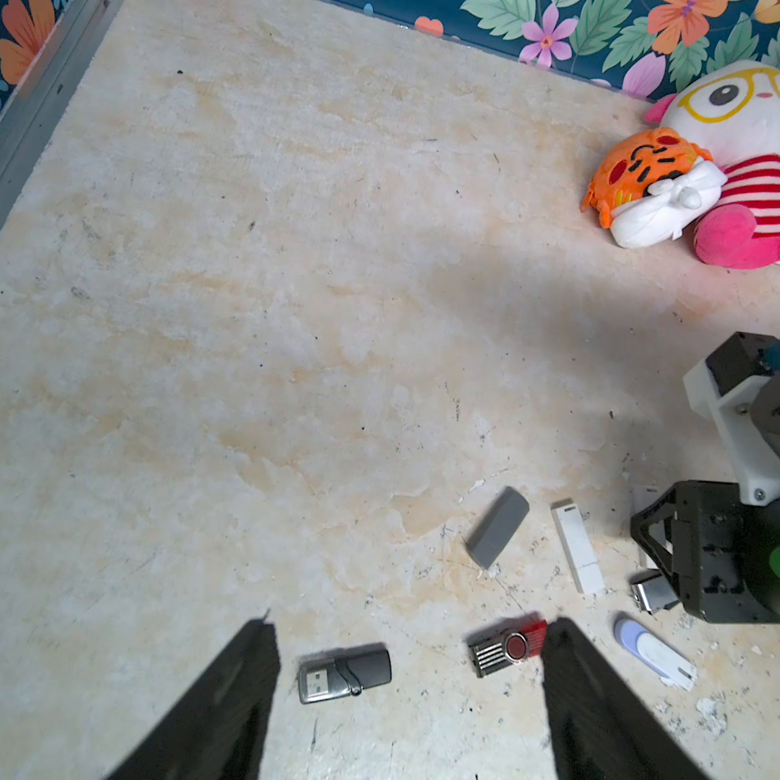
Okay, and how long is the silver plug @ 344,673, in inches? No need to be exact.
2 in.
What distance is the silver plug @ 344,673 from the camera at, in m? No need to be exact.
Close to 0.26 m.
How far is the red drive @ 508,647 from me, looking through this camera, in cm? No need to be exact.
Roughly 28 cm.
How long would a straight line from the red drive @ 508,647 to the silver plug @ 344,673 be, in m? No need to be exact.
It comes to 0.10 m.
